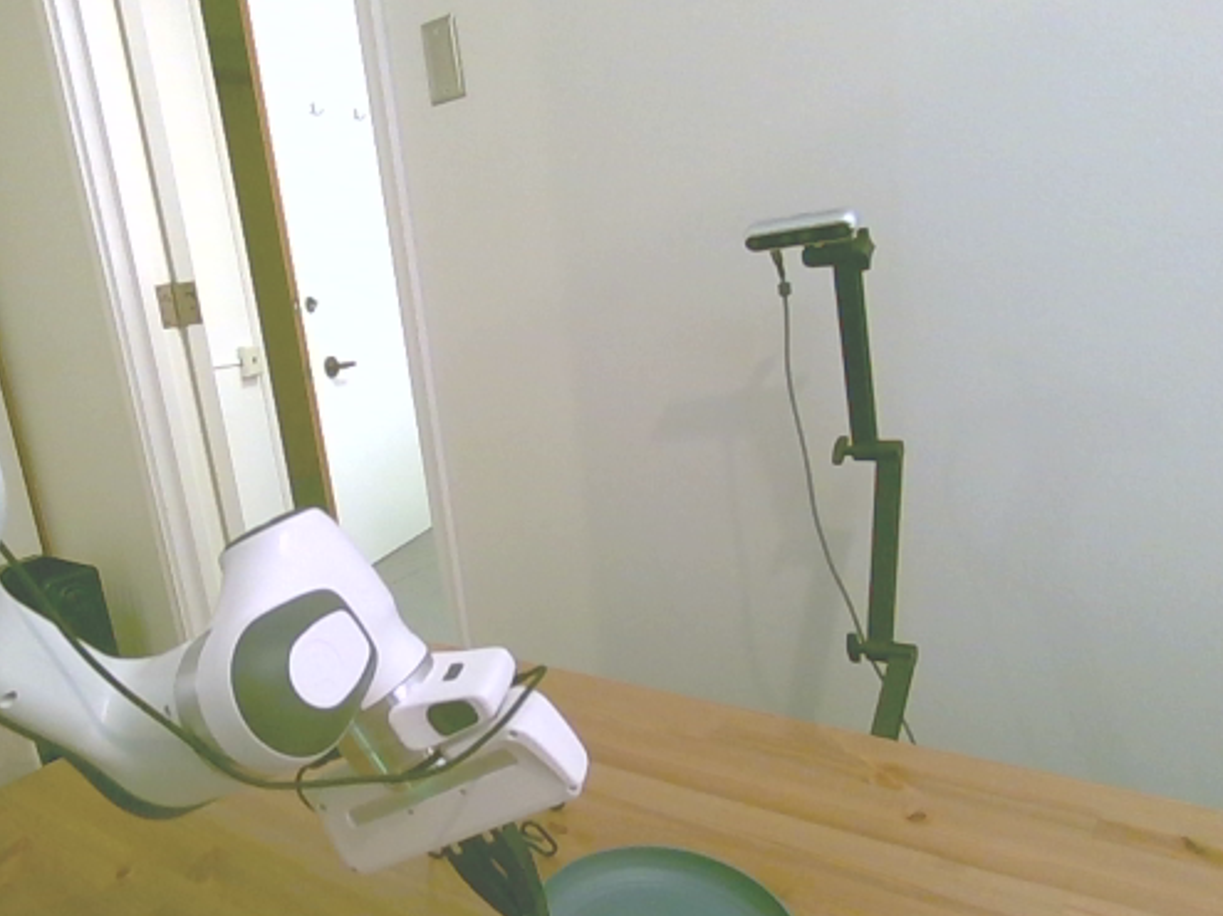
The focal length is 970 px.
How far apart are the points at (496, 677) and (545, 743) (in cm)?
5.2
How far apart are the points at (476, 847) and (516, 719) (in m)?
0.123
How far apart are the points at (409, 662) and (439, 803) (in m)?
0.106
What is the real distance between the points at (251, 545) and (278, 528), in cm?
1.9
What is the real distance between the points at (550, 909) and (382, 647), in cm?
24.0
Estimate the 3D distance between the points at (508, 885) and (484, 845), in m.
0.035
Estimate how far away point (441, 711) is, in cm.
61.2
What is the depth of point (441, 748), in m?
0.642
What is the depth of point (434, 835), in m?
0.669
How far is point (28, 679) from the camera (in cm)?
53.8
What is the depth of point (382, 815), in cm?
67.5
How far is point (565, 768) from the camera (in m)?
0.619
